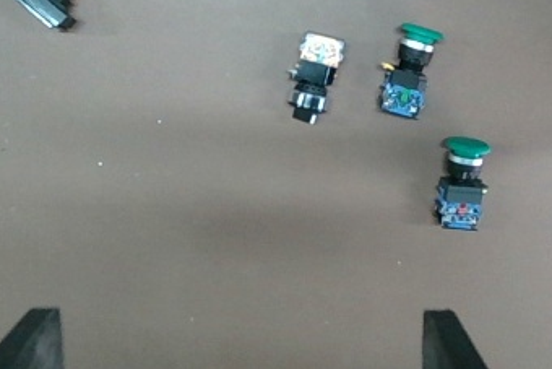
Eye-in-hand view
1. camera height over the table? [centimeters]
55.9 centimeters.
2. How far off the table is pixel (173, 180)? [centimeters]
0.0 centimeters.
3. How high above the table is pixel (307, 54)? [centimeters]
2.0 centimeters.
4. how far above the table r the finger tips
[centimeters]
40.3 centimeters.
